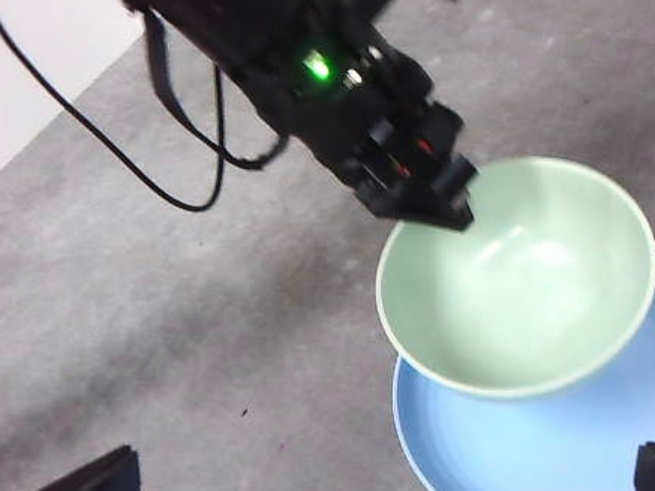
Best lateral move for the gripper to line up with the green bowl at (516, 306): right.
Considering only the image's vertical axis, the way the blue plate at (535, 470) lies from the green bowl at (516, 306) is down.
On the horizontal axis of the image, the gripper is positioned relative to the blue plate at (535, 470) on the left.
